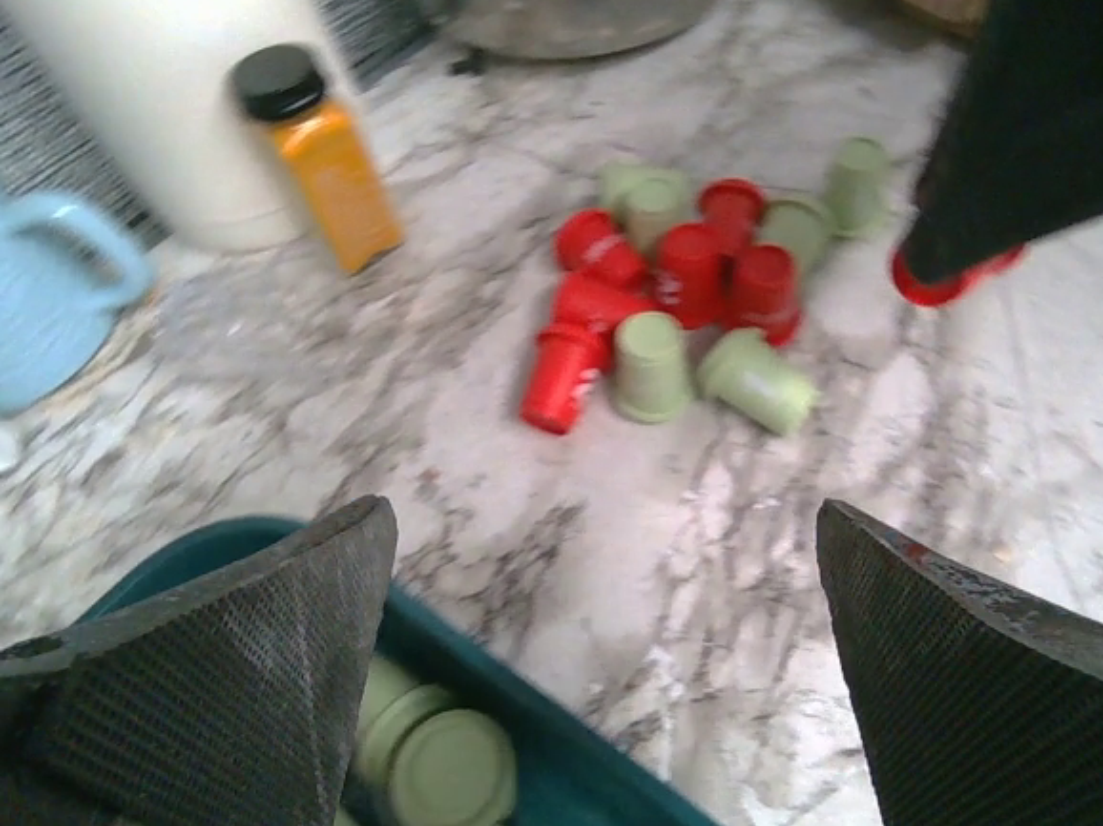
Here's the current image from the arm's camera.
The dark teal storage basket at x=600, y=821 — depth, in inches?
Roughly 9.4 in.
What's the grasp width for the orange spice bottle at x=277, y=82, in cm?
Approximately 3.7 cm.
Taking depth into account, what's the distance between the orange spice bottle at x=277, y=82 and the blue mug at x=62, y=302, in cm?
Roughly 15.5 cm in a straight line.
